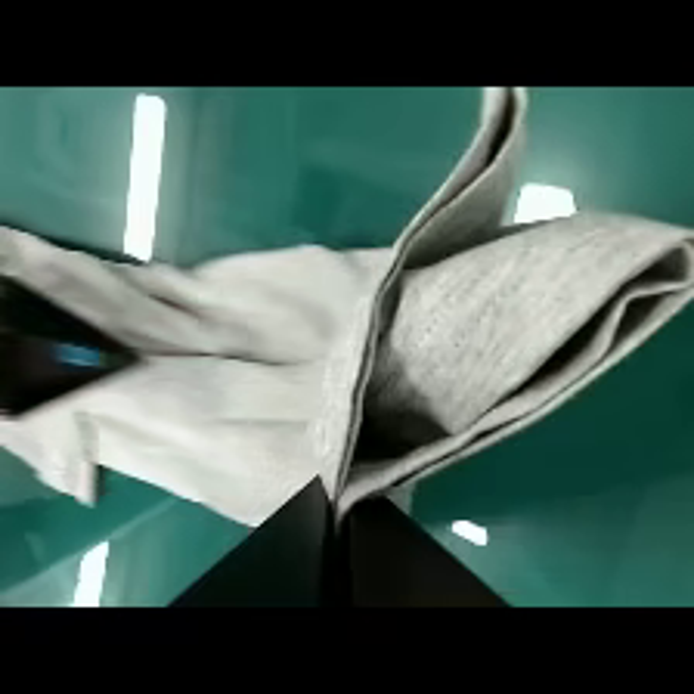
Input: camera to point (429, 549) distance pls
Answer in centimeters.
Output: The z-distance from the camera to point (429, 549) is 12.1 cm.
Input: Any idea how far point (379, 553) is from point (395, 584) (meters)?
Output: Point (379, 553) and point (395, 584) sit about 0.012 m from each other.
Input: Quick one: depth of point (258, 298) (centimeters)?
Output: Point (258, 298) appears at a camera distance of 30.9 cm.
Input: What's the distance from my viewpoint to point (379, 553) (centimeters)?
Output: Point (379, 553) lies at roughly 12.1 cm from the camera.
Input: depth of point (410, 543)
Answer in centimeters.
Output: Seen from the camera, point (410, 543) lies at a depth of 12.4 cm.
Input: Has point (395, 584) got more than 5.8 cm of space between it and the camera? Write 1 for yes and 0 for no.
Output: 1
